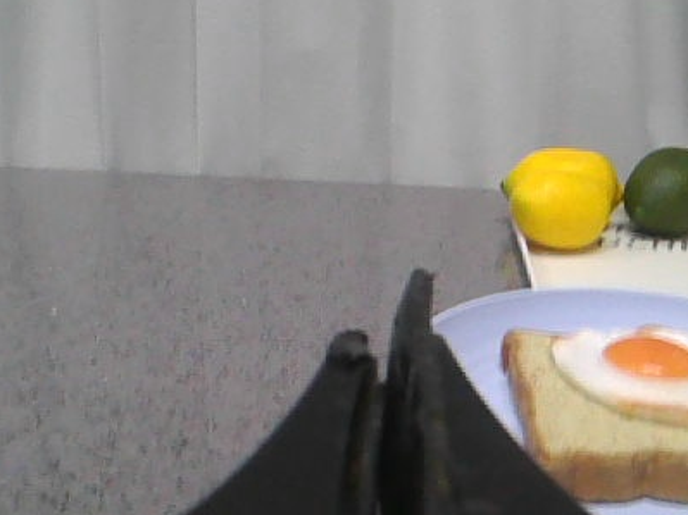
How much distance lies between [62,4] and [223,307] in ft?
1.378

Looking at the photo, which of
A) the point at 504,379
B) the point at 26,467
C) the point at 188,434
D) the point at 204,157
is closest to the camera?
the point at 26,467

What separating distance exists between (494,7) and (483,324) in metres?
0.420

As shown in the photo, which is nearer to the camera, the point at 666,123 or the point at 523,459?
the point at 523,459

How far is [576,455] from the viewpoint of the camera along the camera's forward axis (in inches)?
12.20

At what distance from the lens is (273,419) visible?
381 millimetres

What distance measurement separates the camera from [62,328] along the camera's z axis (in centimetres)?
47.6

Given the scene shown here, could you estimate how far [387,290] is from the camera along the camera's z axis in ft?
1.757

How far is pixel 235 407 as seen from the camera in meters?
0.391

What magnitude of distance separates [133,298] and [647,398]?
30.9cm

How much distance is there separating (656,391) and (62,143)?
647mm

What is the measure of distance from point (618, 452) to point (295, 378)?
0.541 feet

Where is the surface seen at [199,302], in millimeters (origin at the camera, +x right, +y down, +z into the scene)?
(-86, 26, 513)

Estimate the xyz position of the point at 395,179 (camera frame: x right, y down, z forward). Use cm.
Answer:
(4.9, -7.4, 80.5)

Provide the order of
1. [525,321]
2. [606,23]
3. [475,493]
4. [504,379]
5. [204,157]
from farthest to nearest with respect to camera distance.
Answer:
[204,157]
[606,23]
[525,321]
[504,379]
[475,493]

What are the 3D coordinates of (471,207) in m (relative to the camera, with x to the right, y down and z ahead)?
(0.111, -0.043, 0.729)

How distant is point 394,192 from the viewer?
77.6cm

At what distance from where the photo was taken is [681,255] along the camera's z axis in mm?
600

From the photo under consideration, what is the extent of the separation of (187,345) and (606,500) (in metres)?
0.232

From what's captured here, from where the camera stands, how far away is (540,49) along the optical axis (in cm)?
75.1

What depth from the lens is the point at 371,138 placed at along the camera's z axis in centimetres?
79.2

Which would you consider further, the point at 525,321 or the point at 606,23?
the point at 606,23

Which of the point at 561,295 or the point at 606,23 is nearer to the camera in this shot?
the point at 561,295
